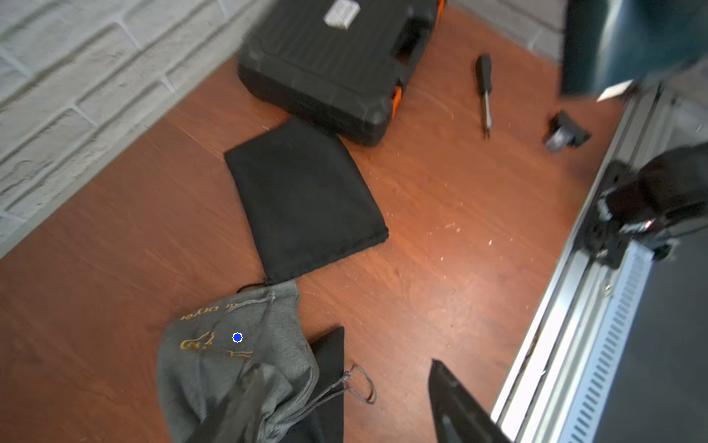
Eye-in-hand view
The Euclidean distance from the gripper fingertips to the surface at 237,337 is 23 centimetres.
